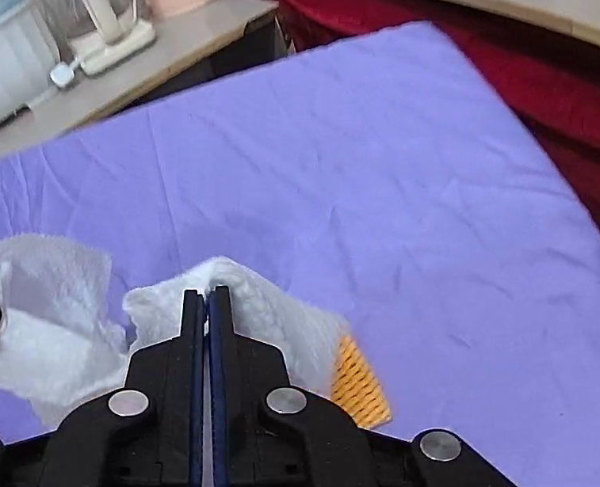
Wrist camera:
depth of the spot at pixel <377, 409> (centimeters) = 23.8
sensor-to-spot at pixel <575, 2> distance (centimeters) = 38.6
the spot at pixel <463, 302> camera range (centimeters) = 27.6
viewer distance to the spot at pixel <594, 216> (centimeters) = 55.8
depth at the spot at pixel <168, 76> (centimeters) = 66.3
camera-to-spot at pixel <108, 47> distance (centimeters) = 70.8
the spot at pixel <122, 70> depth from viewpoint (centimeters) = 69.3
